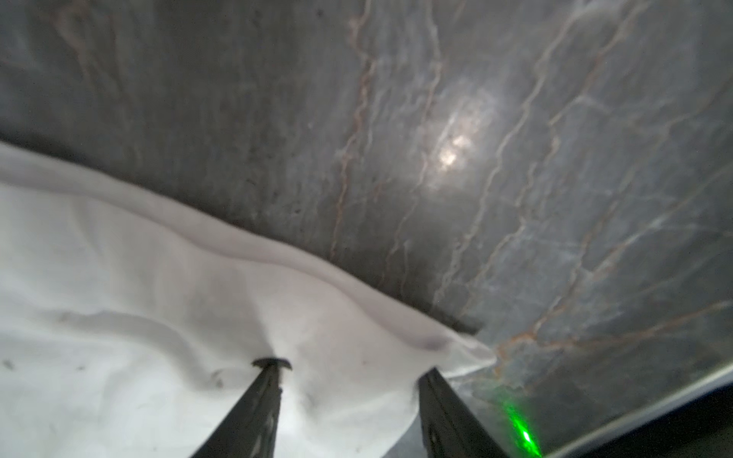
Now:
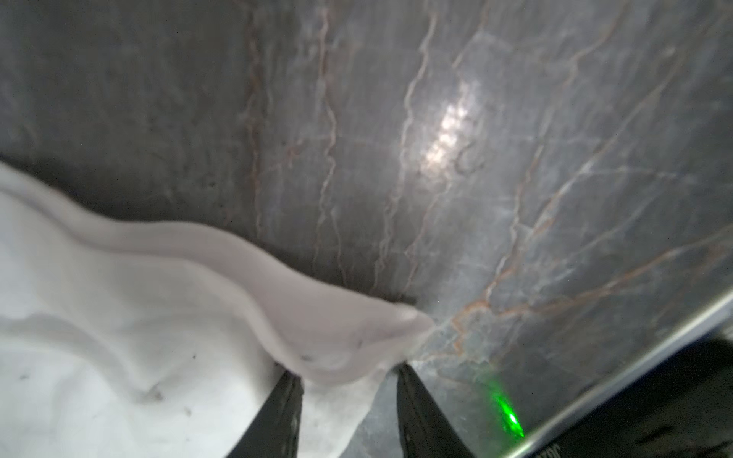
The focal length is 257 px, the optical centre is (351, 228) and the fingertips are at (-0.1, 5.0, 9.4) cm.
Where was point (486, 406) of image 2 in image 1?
[511, 427]
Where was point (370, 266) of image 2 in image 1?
[430, 294]
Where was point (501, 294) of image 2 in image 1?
[549, 328]
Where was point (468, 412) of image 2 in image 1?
[493, 430]
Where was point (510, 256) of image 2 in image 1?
[565, 295]
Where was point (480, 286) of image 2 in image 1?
[530, 320]
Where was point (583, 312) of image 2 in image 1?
[624, 350]
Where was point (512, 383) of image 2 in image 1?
[541, 408]
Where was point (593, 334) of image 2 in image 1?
[629, 371]
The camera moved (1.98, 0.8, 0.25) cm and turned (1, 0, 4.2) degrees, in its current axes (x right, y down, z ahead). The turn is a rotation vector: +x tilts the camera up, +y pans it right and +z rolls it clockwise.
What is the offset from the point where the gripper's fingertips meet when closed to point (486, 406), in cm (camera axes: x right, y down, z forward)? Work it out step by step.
Same point in image 1: (511, 427)
Lens distortion: small
With the camera's turn undone = (511, 427) rotated by (-1, 0, -4.2) degrees = (528, 422)
Parallax in x = 528 - 486 = 42 px
Pixels from centre = 528 - 351 = 177 px
Depth = (focal length * move right - pixels from centre * move ahead) / parallax = (257 * 1.98 - 177 * 0.25) / 42 = (508.86 - 44.25) / 42 = 464.61 / 42 = 11.1 cm
Right of the camera ≈ 5.9 cm
Down from the camera ≈ 7.2 cm
Offset = (right, down, depth) - fingertips = (5.9, 7.2, 11.1) - (-0.1, 5.0, 9.4) = (6.0, 2.2, 1.7) cm
If I closed now, would that point be between the fingertips? no
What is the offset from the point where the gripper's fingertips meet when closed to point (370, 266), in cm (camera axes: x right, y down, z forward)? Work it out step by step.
Same point in image 1: (430, 294)
Lens distortion: small
With the camera's turn undone = (430, 294) rotated by (-1, 0, -4.2) degrees = (435, 293)
Parallax in x = 435 - 370 = 65 px
Pixels from centre = 435 - 351 = 84 px
Depth = (focal length * move right - pixels from centre * move ahead) / parallax = (257 * 1.98 - 84 * 0.25) / 65 = (508.86 - 21) / 65 = 487.86 / 65 = 7.5 cm
Right of the camera = (x - centre x) * depth / focal length = (370 - 351) * 7.5 / 257 = 0.6 cm
Down from the camera = (y - centre y) * depth / focal length = (266 - 228) * 7.5 / 257 = 1.1 cm
Offset = (right, down, depth) - fingertips = (0.6, 1.1, 7.5) - (-0.1, 5.0, 9.4) = (0.7, -3.9, -1.9) cm
If I closed now, would that point be between the fingertips? no
